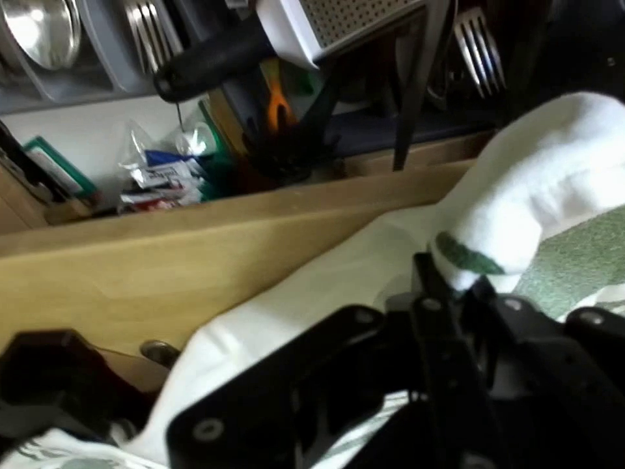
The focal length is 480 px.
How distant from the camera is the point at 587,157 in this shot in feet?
0.450

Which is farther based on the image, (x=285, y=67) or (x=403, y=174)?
(x=285, y=67)

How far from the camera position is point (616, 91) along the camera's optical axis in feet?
0.898

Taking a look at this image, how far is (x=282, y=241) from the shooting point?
26.2 centimetres

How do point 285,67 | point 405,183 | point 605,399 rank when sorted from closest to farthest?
1. point 605,399
2. point 405,183
3. point 285,67

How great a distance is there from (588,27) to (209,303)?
10.95 inches

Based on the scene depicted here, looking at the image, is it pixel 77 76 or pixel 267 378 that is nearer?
pixel 267 378

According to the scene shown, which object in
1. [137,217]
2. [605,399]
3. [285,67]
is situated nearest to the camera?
[605,399]

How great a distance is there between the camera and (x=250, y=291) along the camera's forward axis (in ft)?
0.975

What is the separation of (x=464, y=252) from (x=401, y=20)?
0.205 metres

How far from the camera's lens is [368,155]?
0.385 meters

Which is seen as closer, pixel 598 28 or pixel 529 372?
pixel 529 372

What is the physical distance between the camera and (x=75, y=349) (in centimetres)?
35.1

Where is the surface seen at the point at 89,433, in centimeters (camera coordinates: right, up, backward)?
(-15.8, -14.2, -35.8)

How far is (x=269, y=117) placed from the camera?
369 mm

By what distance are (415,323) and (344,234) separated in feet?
0.455

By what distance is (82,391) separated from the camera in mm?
350

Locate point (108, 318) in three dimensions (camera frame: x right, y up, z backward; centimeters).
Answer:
(-13.7, -5.7, -33.7)

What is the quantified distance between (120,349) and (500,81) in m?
0.338

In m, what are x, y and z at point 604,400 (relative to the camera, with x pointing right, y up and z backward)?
(0.052, -0.029, -0.080)

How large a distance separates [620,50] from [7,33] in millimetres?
412

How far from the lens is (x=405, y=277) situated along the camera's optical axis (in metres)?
0.193

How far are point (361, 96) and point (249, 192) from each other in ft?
0.463
